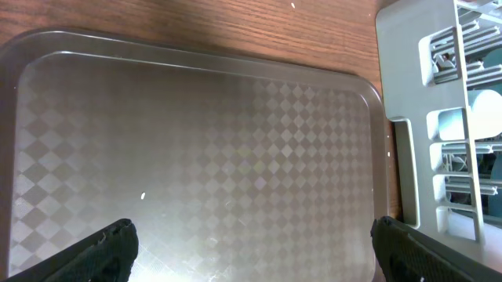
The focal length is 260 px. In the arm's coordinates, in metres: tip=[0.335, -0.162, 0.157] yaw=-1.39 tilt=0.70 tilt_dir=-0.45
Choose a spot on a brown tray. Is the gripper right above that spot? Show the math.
Brown tray: at (243, 137)
Going straight down, the gripper lands at: (175, 190)
Error right in the image ≈ 0.070 m
Error up in the image ≈ 0.054 m
Image right, in the arm's axes = (cos(yaw), sin(yaw)) = (cos(-1.39), sin(-1.39)) = (0.180, -0.984)
Image up, in the arm's axes = (-sin(yaw), cos(yaw)) = (0.984, 0.180)
Move = error right × image right + error up × image up = 0.070 × (0.180, -0.984) + 0.054 × (0.984, 0.180) = (0.066, -0.059) m
New position = tip + move = (0.335, -0.162) + (0.066, -0.059) = (0.401, -0.221) m
Distance to move = √(0.066² + (-0.059)²) = 0.089 m
Lined up (within 0.02 m)? 0.089 ≥ 0.02, so no
